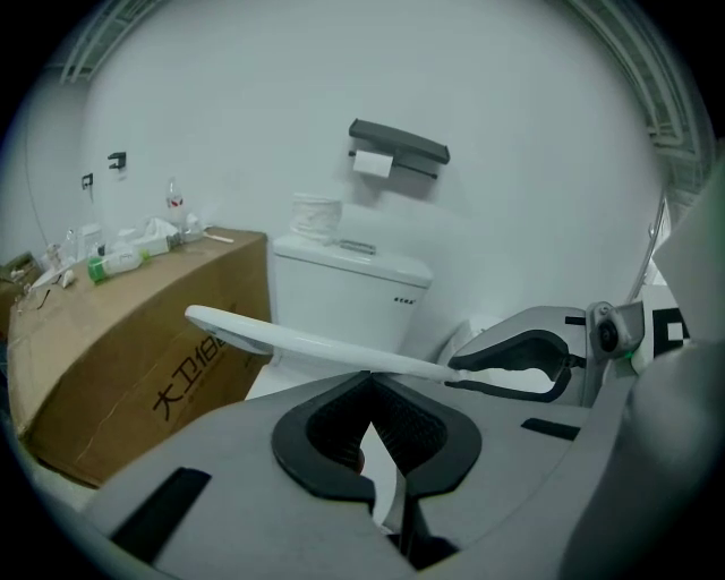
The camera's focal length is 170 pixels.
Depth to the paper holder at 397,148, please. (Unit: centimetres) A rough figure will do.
approximately 40 cm
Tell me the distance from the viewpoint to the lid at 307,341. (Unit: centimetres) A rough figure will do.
approximately 9 cm
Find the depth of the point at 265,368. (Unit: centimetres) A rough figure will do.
approximately 38 cm
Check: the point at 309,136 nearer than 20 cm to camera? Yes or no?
no
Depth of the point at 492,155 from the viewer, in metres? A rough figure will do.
approximately 0.42 m
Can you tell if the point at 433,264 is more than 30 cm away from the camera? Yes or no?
yes
